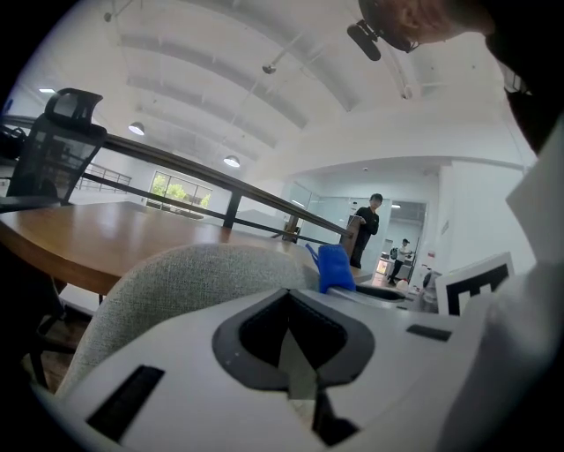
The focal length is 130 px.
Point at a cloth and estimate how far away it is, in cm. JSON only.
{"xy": [333, 267], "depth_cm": 16.7}
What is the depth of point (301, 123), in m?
3.110
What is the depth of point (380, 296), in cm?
14.3
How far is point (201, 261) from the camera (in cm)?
10.6
